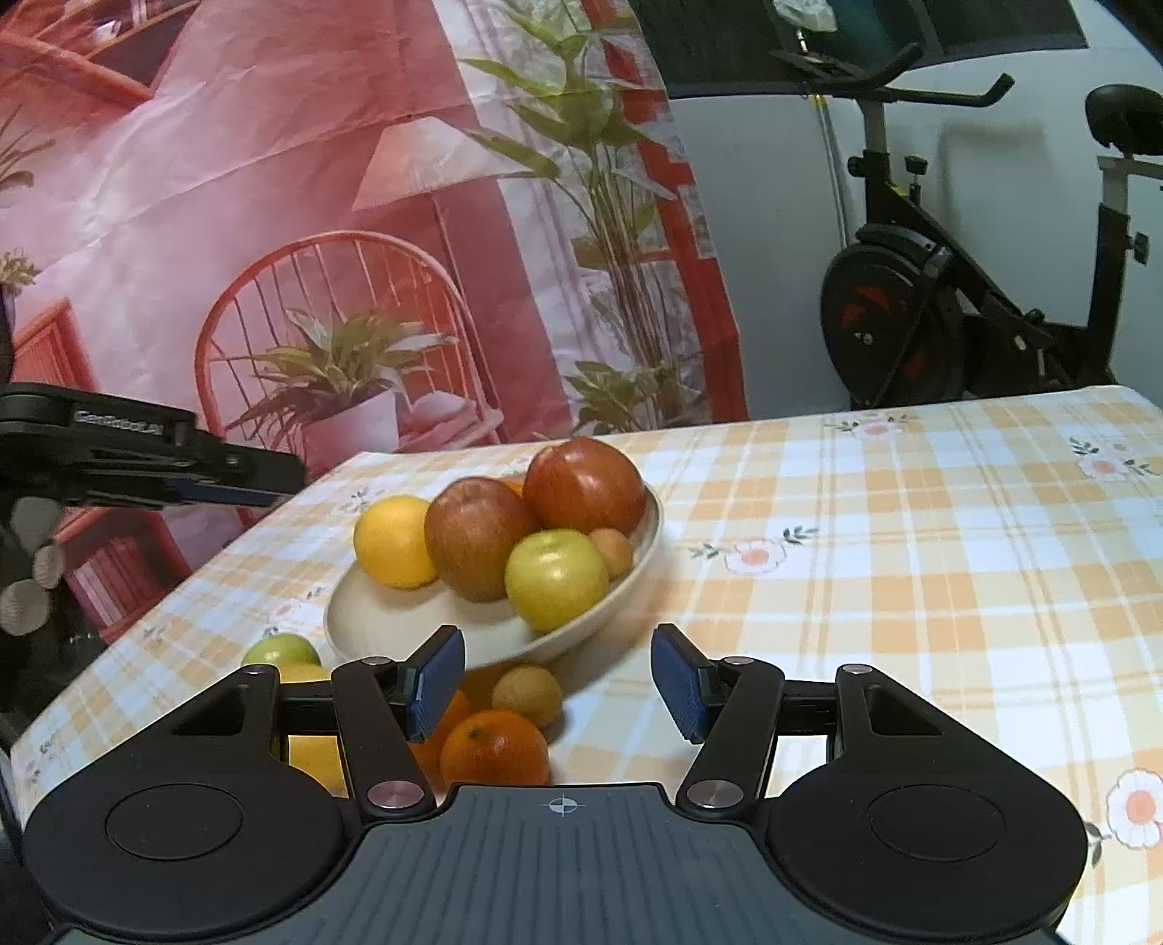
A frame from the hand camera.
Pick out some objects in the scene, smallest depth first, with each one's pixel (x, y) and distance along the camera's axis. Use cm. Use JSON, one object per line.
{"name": "orange fruit", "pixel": [504, 747], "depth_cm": 16.5}
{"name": "yellow fruit", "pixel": [530, 691], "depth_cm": 19.6}
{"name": "green fruit", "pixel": [553, 577], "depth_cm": 22.7}
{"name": "green fruit", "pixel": [286, 649], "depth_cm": 23.6}
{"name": "yellow fruit", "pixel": [617, 552], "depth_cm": 25.5}
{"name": "reddish-brown fruit", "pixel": [472, 528], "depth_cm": 26.2}
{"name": "reddish-brown fruit", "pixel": [586, 485], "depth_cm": 27.8}
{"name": "white bowl", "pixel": [365, 617], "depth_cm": 30.4}
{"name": "yellow fruit", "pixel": [389, 546], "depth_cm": 30.4}
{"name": "black exercise bike", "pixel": [908, 316], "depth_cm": 95.2}

